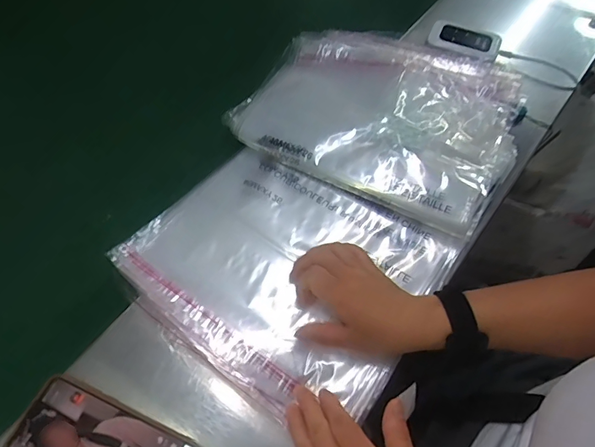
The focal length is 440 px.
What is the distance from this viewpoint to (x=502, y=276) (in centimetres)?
107.1

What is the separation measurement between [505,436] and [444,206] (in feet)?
0.730

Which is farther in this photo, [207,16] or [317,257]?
[207,16]

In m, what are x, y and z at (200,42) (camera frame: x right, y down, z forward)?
(-0.232, -0.431, 1.050)

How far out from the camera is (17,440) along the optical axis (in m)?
0.372

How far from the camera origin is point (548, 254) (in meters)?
0.865

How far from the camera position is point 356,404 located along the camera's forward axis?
0.397 meters

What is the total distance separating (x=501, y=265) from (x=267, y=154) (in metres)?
0.756

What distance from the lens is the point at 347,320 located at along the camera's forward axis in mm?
389

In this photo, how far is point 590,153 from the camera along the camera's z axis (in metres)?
0.864

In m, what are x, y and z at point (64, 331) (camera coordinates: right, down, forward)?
(-0.262, 0.122, 0.496)

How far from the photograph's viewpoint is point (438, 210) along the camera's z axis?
0.462 metres

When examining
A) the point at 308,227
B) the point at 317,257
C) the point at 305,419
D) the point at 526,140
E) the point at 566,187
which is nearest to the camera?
the point at 305,419

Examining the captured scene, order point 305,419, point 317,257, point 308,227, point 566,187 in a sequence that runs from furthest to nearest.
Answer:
point 566,187 → point 308,227 → point 317,257 → point 305,419

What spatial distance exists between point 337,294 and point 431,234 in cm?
14.1

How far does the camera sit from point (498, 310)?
1.233 feet

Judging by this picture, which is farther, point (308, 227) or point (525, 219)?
point (525, 219)

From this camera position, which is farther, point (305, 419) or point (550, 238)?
point (550, 238)

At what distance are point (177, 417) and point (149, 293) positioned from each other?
0.119 meters

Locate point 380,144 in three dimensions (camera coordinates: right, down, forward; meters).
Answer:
(0.093, -0.089, 0.496)

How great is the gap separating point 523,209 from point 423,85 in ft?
1.111

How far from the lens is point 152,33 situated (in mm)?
1013

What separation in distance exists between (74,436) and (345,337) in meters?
0.247
